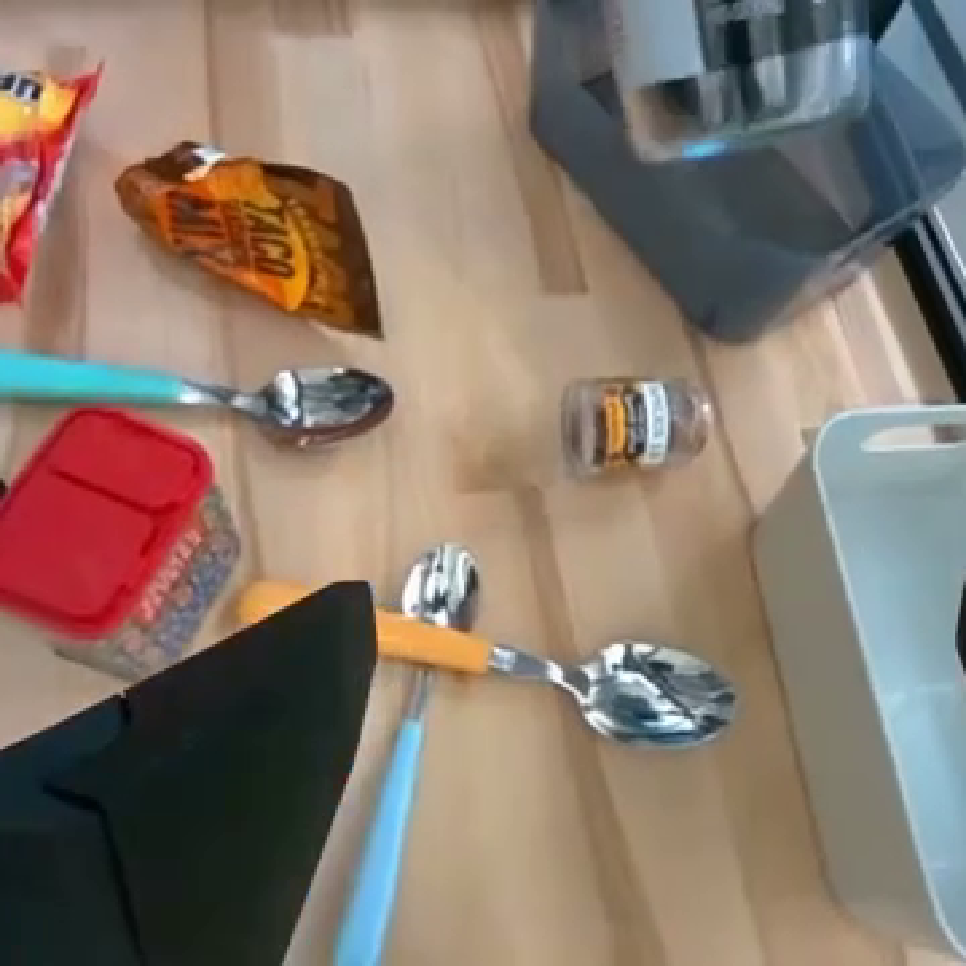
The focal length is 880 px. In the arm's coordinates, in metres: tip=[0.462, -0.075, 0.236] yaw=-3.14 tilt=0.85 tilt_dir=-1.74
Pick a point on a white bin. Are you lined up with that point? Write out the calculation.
White bin: at (892, 623)
Spot straight below the gripper: (515, 826)
Gap right in the picture ≈ 0.164 m
Gap up in the picture ≈ 0.089 m
Picture right, in the arm's axes = (cos(yaw), sin(yaw)) = (cos(-3.14), sin(-3.14)) = (-1.000, -0.002)
Picture up, in the arm's axes = (-sin(yaw), cos(yaw)) = (0.002, -1.000)
Move = gap right × picture right + gap up × picture up = 0.164 × (-1.000, -0.002) + 0.089 × (0.002, -1.000) = (-0.164, -0.089) m
New position = tip + move = (0.462, -0.075) + (-0.164, -0.089) = (0.298, -0.164) m
Distance to move = √((-0.164)² + (-0.089)²) = 0.187 m
Lined up (within 0.02 m)? 0.187 ≥ 0.02, so no
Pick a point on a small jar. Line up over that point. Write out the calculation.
Small jar: at (634, 425)
Spot straight below the gripper: (515, 826)
Gap right in the picture ≈ 0.037 m
Gap up in the picture ≈ 0.150 m
Picture right, in the arm's axes = (cos(yaw), sin(yaw)) = (cos(-3.14), sin(-3.14)) = (-1.000, -0.002)
Picture up, in the arm's axes = (-sin(yaw), cos(yaw)) = (0.002, -1.000)
Move = gap right × picture right + gap up × picture up = 0.037 × (-1.000, -0.002) + 0.150 × (0.002, -1.000) = (-0.037, -0.150) m
New position = tip + move = (0.462, -0.075) + (-0.037, -0.150) = (0.425, -0.225) m
Distance to move = √((-0.037)² + (-0.150)²) = 0.154 m
Lined up before the move (within 0.02 m)? 0.154 ≥ 0.02, so no
